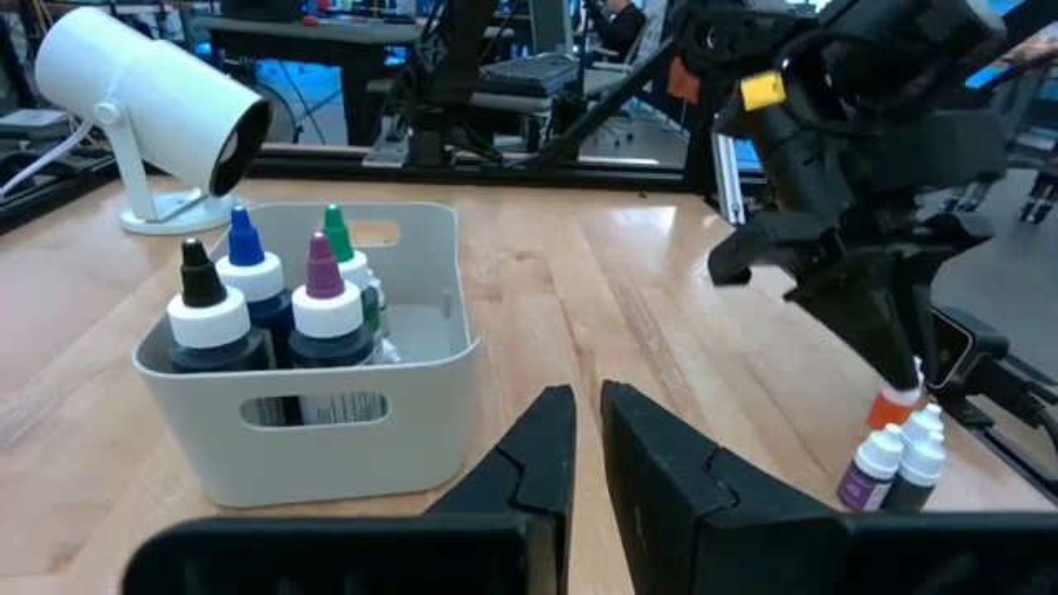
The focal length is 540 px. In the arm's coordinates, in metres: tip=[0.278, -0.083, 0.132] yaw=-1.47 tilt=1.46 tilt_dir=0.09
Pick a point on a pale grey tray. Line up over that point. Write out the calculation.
Pale grey tray: at (314, 433)
Spot straight below the gripper: below the image
Gap right in the image ≈ -0.097 m
Gap up in the image ≈ 0.092 m
Image right, in the arm's axes = (cos(yaw), sin(yaw)) = (cos(-1.47), sin(-1.47)) = (0.101, -0.995)
Image up, in the arm's axes = (-sin(yaw), cos(yaw)) = (0.995, 0.101)
Move = gap right × image right + gap up × image up = -0.097 × (0.101, -0.995) + 0.092 × (0.995, 0.101) = (0.082, 0.106) m
New position = tip + move = (0.278, -0.083) + (0.082, 0.106) = (0.360, 0.023) m
Length of the move = √(0.082² + 0.106²) = 0.134 m
Lined up already (within 0.02 m)? 0.134 ≥ 0.02, so no
